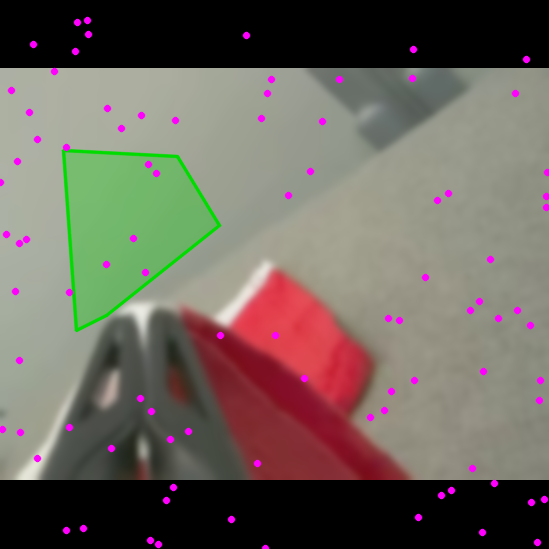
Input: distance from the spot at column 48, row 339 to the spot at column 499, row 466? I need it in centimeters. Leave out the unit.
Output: 88
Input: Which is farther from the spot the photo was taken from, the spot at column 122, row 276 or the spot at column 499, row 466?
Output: spot at column 122, row 276
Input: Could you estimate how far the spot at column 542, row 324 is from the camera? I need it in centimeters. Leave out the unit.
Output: 21
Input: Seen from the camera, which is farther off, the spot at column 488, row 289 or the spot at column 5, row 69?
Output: spot at column 5, row 69
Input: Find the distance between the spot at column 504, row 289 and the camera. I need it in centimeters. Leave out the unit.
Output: 22
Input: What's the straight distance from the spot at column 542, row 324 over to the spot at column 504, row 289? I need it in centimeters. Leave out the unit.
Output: 2
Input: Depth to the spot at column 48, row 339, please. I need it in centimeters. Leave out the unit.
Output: 95
